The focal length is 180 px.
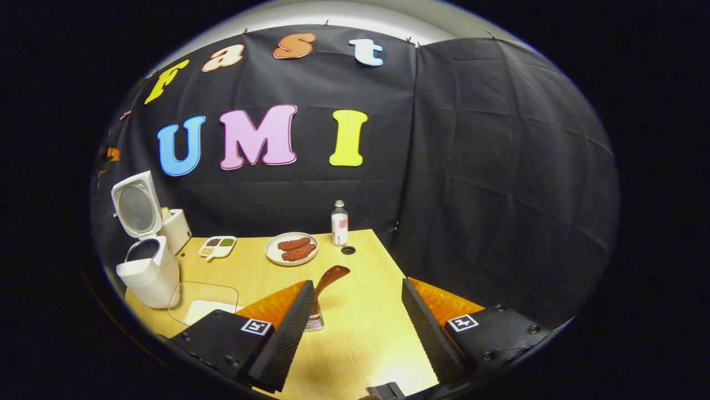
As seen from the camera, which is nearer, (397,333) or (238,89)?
(397,333)

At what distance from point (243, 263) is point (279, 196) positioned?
37.7 cm

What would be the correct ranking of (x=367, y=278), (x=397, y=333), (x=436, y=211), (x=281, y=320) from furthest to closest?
(x=436, y=211), (x=367, y=278), (x=397, y=333), (x=281, y=320)

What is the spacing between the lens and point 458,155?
2.343ft

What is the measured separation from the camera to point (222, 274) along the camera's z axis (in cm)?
43.3

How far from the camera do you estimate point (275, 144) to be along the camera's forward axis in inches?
26.96

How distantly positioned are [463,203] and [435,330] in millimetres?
802

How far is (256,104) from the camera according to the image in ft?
1.908

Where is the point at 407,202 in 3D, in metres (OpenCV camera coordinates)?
(0.296, -0.009, 1.002)

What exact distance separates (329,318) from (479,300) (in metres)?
0.768

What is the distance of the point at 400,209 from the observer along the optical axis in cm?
105.4

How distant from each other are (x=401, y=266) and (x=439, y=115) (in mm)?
1039

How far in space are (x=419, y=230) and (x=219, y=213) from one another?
1.048 meters

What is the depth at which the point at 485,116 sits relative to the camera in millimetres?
550

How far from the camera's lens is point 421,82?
78.2cm

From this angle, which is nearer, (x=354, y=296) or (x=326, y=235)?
(x=354, y=296)

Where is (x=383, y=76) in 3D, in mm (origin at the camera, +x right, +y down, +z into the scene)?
(148, -796, 737)

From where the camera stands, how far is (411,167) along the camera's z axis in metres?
0.940

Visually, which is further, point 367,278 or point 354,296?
point 367,278

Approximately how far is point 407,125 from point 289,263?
95.3 cm

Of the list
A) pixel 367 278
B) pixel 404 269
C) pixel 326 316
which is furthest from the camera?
pixel 404 269

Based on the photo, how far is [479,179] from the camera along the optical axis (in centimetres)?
64.2

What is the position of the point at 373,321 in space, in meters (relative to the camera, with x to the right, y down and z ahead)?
(0.040, 0.310, 0.328)
